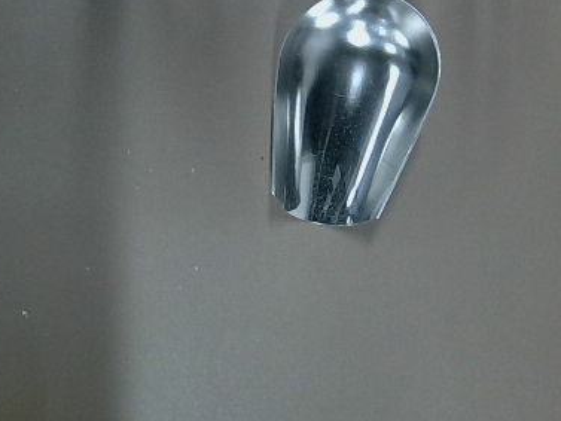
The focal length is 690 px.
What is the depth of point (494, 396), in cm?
45.3
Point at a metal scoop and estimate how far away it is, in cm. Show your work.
Position in the image: (359, 60)
Endpoints: (313, 7), (439, 57)
Size in pixels = √((439 − 313)² + (57 − 7)²) = 136 px
Actual size ≈ 8.2 cm
Depth = focal length × actual size ÷ size in pixels = 690 × 8.2 ÷ 136 = 41.6 cm
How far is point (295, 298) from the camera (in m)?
0.451
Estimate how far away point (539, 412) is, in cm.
45.3
